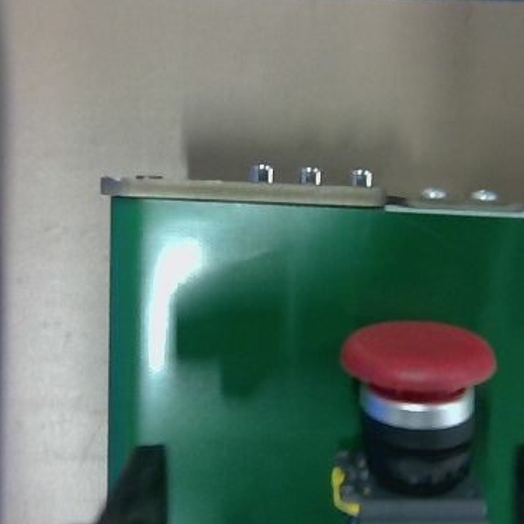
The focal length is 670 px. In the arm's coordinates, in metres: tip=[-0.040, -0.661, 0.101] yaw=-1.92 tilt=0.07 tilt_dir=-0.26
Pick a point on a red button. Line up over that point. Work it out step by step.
Red button: at (413, 361)
Spot straight below the gripper: (340, 417)
Gap right in the image ≈ 0.019 m
Gap up in the image ≈ 0.021 m
Image right, in the arm's axes = (cos(yaw), sin(yaw)) = (cos(-1.92), sin(-1.92)) = (-0.342, -0.940)
Image up, in the arm's axes = (-sin(yaw), cos(yaw)) = (0.940, -0.342)
Move = gap right × image right + gap up × image up = 0.019 × (-0.342, -0.940) + 0.021 × (0.940, -0.342) = (0.013, -0.025) m
Goal = tip + move = (-0.040, -0.661) + (0.013, -0.025) = (-0.027, -0.686) m
Length of the move = √(0.013² + (-0.025)²) = 0.028 m
Lined up before moving (within 0.02 m)? 0.028 ≥ 0.02, so no
